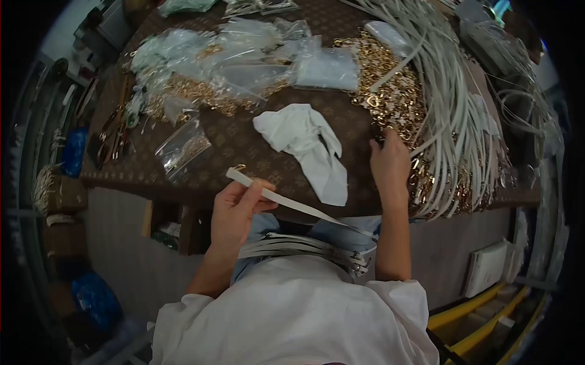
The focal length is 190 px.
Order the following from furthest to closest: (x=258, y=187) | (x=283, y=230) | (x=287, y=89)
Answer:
(x=283, y=230)
(x=287, y=89)
(x=258, y=187)

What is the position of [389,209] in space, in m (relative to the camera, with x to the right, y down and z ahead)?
(0.155, 0.042, 0.268)

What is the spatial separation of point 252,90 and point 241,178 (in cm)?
20.0

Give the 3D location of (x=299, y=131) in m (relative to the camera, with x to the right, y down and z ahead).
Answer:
(0.014, -0.091, 0.324)

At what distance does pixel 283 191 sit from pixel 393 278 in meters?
0.272

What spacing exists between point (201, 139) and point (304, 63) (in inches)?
10.47

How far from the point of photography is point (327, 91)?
35.1 cm

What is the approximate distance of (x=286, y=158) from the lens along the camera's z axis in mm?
341

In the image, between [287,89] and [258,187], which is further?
[287,89]

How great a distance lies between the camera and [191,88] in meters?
0.344

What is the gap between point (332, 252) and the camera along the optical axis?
44.7cm

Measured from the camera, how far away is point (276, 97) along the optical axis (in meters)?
0.358

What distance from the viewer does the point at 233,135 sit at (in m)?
0.351

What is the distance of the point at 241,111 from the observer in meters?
0.354

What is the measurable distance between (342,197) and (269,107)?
226 millimetres

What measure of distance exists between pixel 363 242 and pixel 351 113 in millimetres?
378

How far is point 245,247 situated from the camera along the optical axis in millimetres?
443

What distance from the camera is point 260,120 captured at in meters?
0.321

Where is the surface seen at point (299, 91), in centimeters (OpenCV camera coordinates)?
(1.6, -19.1, 35.7)

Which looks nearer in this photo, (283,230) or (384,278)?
(384,278)

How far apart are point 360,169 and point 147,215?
1161 mm

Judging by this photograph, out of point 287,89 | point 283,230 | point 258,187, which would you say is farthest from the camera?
point 283,230
